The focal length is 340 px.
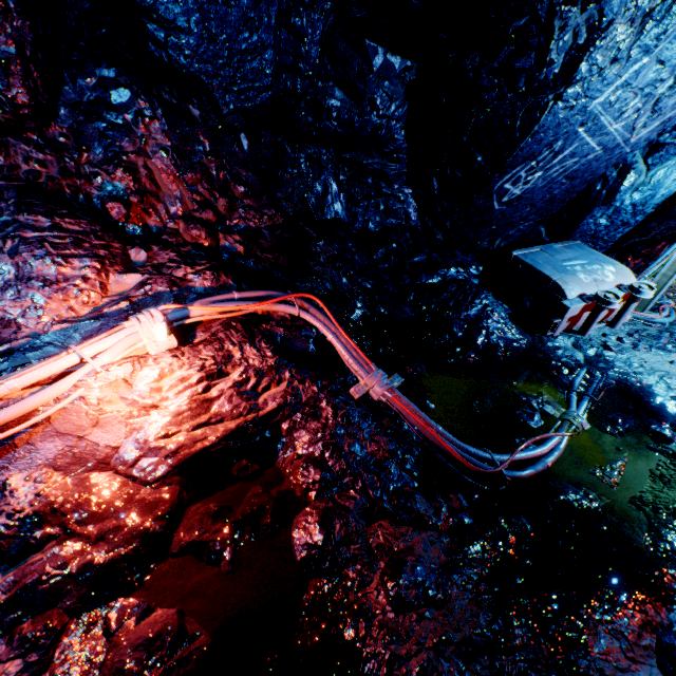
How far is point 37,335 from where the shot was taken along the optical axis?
2449 mm

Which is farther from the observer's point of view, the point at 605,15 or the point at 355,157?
the point at 355,157

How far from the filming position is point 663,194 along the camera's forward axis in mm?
4559

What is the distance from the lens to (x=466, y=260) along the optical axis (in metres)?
4.95

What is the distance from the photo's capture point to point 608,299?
407 centimetres

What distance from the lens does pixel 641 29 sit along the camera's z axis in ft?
9.48

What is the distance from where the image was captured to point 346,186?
174 inches

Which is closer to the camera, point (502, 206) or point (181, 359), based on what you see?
point (181, 359)

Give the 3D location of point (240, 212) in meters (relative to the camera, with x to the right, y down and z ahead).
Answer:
(-1.05, -1.34, 3.63)

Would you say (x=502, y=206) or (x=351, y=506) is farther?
(x=502, y=206)

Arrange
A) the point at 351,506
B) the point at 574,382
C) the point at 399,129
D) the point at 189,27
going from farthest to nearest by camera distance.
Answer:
1. the point at 399,129
2. the point at 574,382
3. the point at 189,27
4. the point at 351,506

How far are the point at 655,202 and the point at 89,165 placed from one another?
6.78m

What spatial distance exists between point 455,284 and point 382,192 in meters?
1.58

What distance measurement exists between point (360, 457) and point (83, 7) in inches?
159

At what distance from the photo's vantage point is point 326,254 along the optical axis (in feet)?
12.7

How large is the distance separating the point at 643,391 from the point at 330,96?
4.60m

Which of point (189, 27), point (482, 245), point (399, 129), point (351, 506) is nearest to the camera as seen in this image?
point (351, 506)

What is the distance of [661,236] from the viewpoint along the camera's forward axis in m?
5.96

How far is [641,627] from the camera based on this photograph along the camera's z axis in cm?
185

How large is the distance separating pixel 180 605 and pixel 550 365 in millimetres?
4116

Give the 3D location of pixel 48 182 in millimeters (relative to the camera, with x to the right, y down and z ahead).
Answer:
(-2381, -1279, 2775)

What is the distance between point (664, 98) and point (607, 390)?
3213mm

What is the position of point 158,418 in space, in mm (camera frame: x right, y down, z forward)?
(-1234, 557, 2330)
